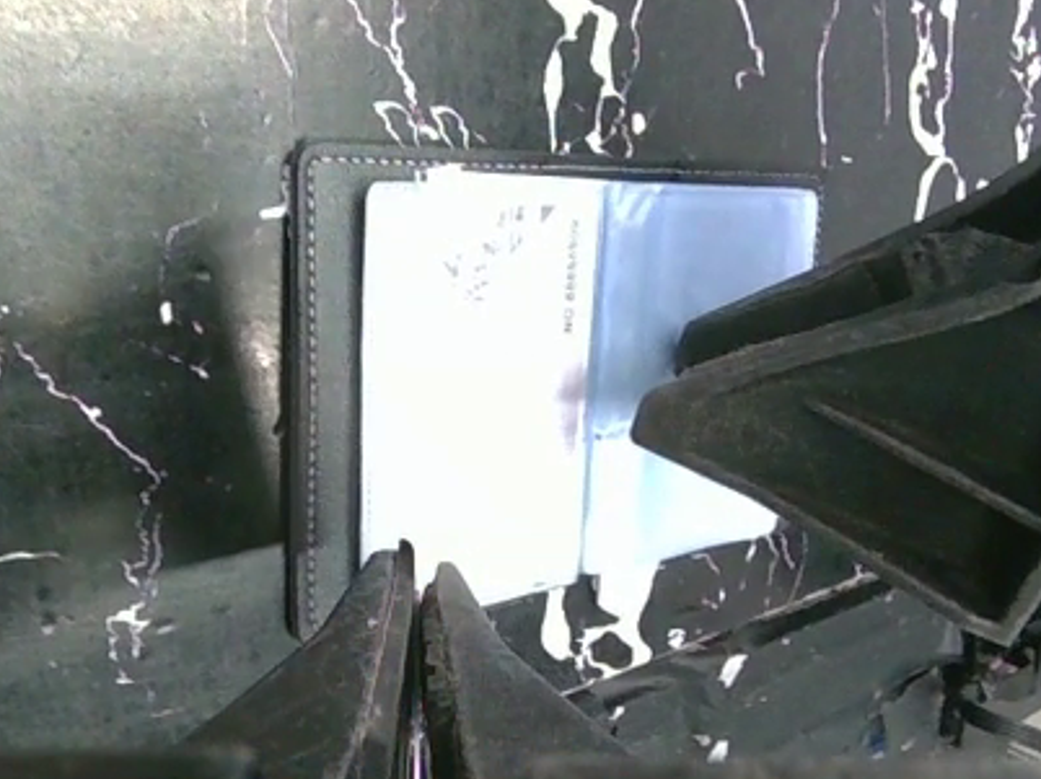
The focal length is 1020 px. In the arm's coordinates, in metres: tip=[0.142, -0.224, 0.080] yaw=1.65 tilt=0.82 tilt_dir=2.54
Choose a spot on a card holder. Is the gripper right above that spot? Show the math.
Card holder: pixel (330, 174)
Spot straight below the gripper: (236, 474)
Error right in the picture ≈ 0.021 m
Error up in the picture ≈ 0.058 m
Picture right, in the arm's axes = (cos(yaw), sin(yaw)) = (cos(1.65), sin(1.65)) = (-0.079, 0.997)
Picture up, in the arm's axes = (-sin(yaw), cos(yaw)) = (-0.997, -0.079)
Move = error right * picture right + error up * picture up = 0.021 * (-0.079, 0.997) + 0.058 * (-0.997, -0.079) = (-0.059, 0.016) m
Goal = tip + move = (0.142, -0.224) + (-0.059, 0.016) = (0.083, -0.208) m
Length of the move = sqrt((-0.059)^2 + 0.016^2) = 0.061 m
Lined up (within 0.02 m)? 0.061 >= 0.02, so no
